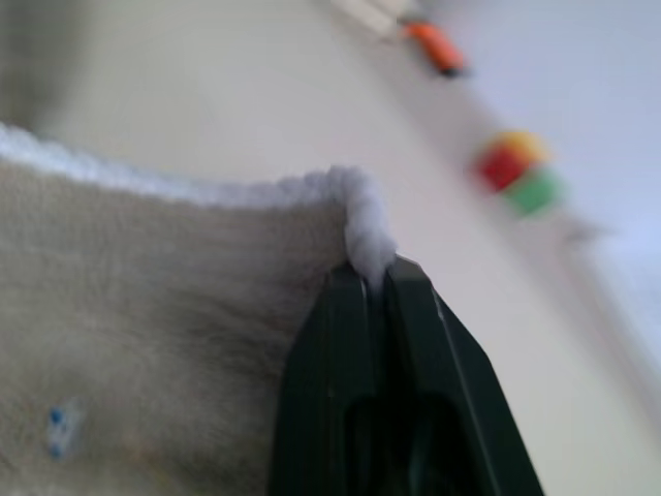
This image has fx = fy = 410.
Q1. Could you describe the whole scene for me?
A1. A dark gripper is pinching the corner of a grey-brown cloth with a pale, stitched border, above a light-coloured surface. In the blurry background there is an orange object with a dark end, and a cluster of red, yellow and green shapes. A small white and blue patch shows near the lower left, on the cloth.

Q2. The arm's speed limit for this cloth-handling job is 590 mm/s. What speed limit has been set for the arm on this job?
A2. 590 mm/s

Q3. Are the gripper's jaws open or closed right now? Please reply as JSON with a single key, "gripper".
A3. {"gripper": "closed"}

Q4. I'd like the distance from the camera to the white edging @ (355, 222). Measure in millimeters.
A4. Close to 91 mm.

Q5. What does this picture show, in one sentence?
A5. It shows a close-up of a dark gripper holding a fuzzy cloth by its pale-edged corner, with a few colourful objects blurred in the background.

